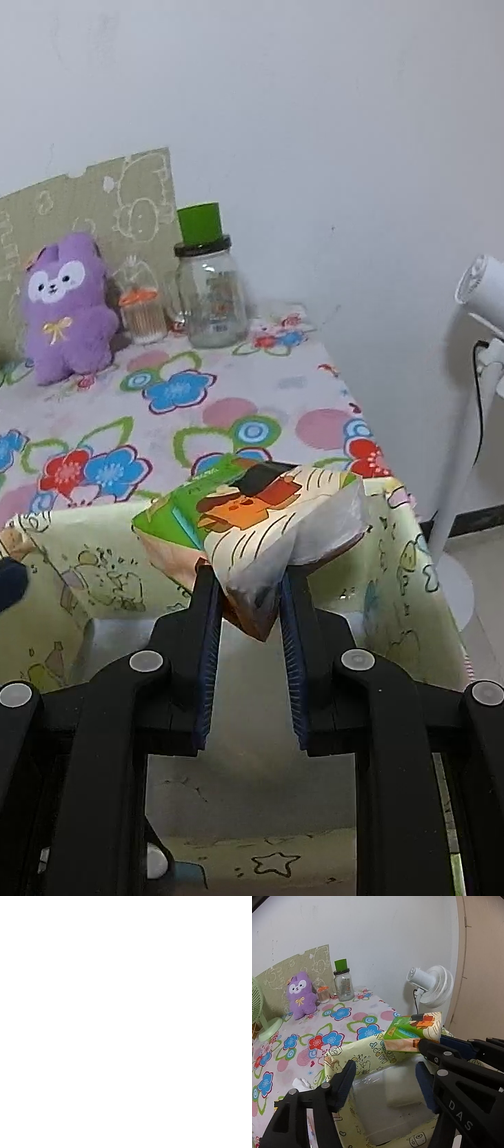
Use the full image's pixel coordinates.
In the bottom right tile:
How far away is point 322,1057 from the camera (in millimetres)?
275

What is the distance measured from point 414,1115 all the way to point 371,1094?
0.283 feet

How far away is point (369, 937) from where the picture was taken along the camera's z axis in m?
0.534

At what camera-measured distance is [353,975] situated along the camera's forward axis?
621 millimetres

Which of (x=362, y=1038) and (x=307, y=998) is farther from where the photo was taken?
(x=307, y=998)

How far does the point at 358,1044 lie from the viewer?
0.559ft

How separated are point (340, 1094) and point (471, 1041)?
13.1 centimetres

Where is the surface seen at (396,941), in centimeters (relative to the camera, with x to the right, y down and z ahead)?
(10.5, -49.2, 60.1)

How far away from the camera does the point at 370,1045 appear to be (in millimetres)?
176

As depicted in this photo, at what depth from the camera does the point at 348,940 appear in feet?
1.640

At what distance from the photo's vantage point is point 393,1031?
14.5cm

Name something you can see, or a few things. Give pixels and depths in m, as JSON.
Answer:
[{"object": "white packet", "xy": [401, 1088], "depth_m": 0.173}, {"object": "bin", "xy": [364, 1051], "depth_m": 0.177}, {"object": "purple plush toy", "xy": [301, 995], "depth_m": 0.434}]

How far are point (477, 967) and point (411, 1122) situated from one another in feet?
3.661

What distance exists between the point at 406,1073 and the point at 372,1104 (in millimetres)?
82

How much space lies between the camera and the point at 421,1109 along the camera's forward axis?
15.2 centimetres

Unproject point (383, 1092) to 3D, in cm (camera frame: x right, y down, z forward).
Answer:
(0.9, 12.6, 18.6)

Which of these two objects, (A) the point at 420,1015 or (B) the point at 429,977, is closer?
(A) the point at 420,1015

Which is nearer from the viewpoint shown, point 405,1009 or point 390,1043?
point 390,1043
